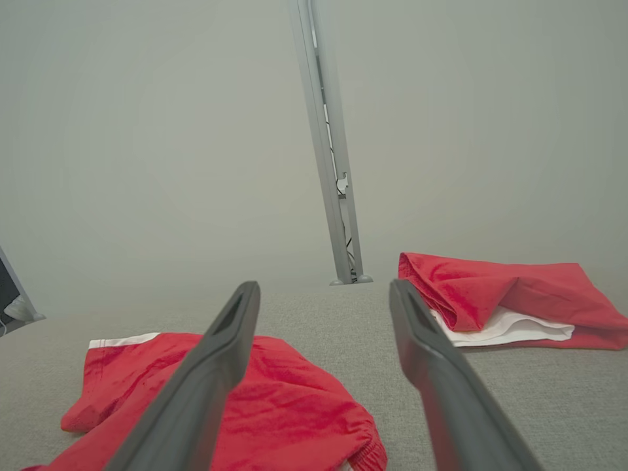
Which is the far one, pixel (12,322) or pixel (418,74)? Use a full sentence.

Comparing pixel (418,74) and pixel (12,322), the more distant object is pixel (12,322).

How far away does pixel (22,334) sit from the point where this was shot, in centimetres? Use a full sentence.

Measured from the camera, pixel (22,334) is 55.0 centimetres away.

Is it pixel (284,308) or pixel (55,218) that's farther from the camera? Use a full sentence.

Depth comparison of pixel (284,308) and pixel (55,218): the farther is pixel (55,218).

